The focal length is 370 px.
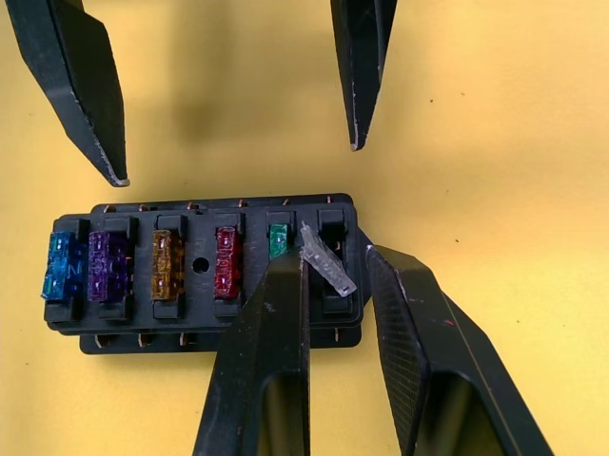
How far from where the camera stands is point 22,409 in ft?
0.416

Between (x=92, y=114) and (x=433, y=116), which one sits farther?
(x=433, y=116)

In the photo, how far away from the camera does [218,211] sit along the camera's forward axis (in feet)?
0.388

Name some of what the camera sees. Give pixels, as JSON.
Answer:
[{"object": "clear fuse", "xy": [328, 259]}]

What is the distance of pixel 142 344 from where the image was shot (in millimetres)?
119

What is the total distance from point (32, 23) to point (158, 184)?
61mm

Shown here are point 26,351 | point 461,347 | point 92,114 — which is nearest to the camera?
point 461,347

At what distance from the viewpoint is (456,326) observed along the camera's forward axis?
6.6 centimetres

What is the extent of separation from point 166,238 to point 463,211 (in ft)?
0.334

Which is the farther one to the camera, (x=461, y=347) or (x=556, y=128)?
(x=556, y=128)

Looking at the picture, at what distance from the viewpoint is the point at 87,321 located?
111mm

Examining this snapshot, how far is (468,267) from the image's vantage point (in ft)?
0.423

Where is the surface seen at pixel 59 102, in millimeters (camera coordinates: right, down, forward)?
(-69, -35, 102)

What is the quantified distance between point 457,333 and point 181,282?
80 millimetres

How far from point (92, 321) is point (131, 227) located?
1.21 inches

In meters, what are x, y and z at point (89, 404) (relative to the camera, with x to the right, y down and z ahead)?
(-0.075, 0.062, 0.126)

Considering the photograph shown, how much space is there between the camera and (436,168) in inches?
5.35

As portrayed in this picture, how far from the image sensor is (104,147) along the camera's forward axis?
4.29 inches
